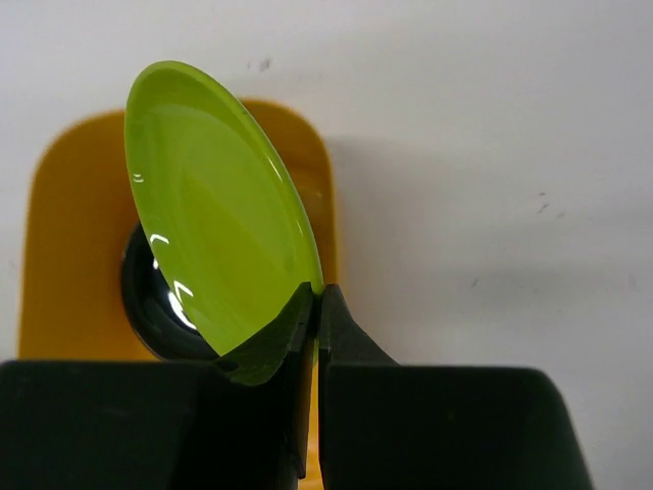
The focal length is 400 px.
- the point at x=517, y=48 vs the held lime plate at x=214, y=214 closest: held lime plate at x=214, y=214
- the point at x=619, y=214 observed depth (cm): 30.4
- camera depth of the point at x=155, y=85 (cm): 17.9
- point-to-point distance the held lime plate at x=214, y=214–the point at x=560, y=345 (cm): 27.2
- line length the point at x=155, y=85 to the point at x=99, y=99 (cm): 25.7
